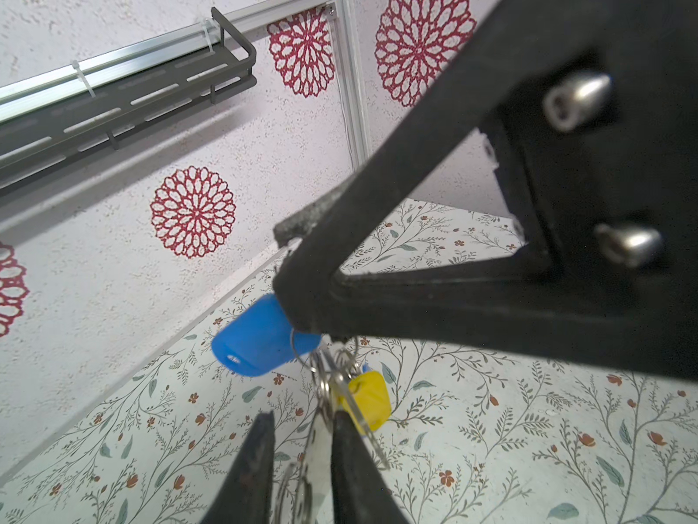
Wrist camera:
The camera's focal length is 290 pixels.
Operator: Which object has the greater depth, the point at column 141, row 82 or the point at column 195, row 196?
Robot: the point at column 195, row 196
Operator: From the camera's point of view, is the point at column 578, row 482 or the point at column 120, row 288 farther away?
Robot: the point at column 120, row 288
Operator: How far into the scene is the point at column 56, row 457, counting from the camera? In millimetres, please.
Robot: about 388 mm
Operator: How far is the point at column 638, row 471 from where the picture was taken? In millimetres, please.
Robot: about 320 mm
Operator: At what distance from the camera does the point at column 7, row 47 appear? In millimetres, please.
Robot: about 294 mm
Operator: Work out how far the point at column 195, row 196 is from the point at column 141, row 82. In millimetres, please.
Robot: about 194 mm
